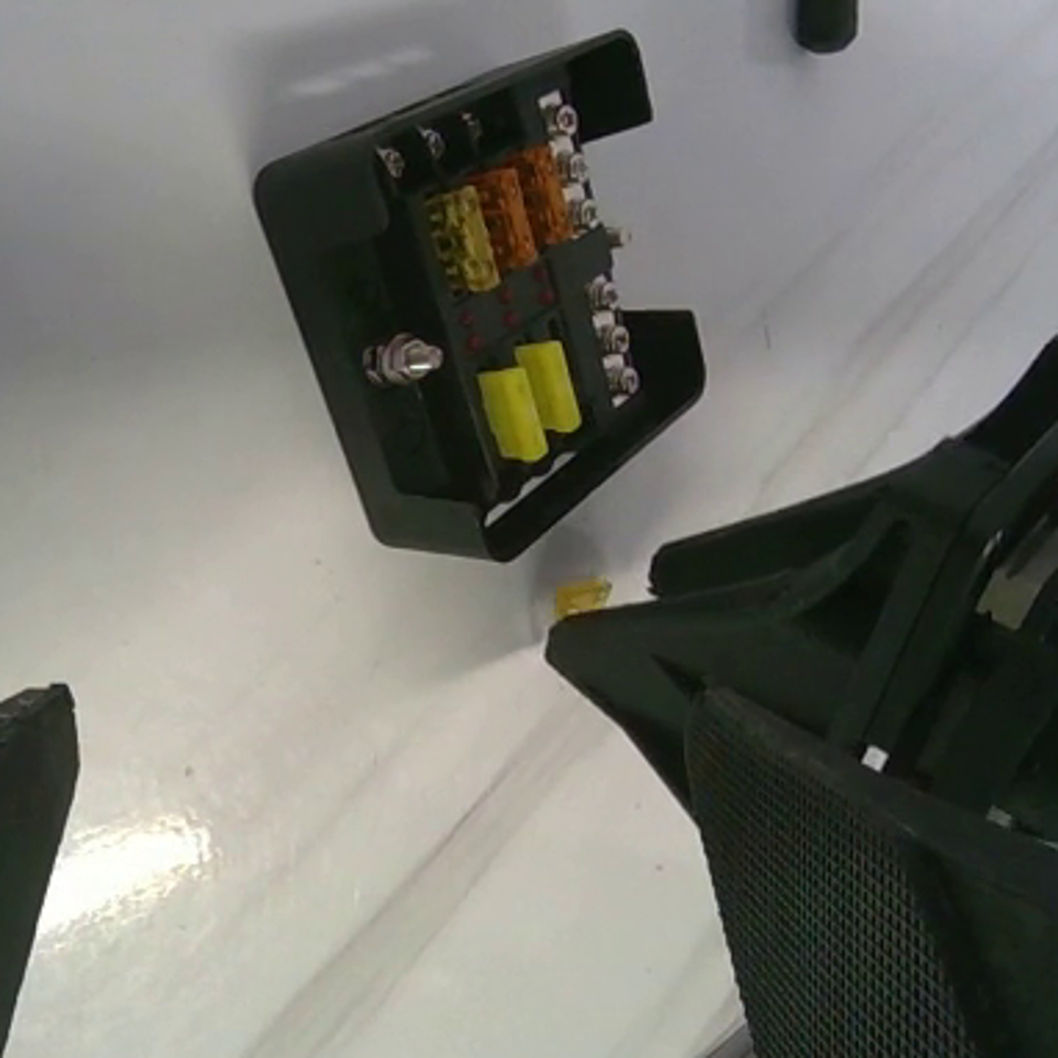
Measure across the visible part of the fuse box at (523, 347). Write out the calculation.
Physical size ~ 8.6 cm
Endpoints: (436, 97), (577, 502)
Size in pixels = sqrt((577 - 436)**2 + (502 - 97)**2) = 429 px
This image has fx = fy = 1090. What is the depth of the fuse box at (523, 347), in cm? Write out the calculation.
Depth = focal length * physical size / size in pixels = 1090 * 8.6 / 429 = 21.9 cm
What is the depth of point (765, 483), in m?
0.356
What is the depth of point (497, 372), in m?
0.216
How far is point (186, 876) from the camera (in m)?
0.213
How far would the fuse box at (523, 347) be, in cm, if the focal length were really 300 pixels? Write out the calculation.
Depth = focal length * physical size / size in pixels = 300 * 8.6 / 429 = 6.0 cm
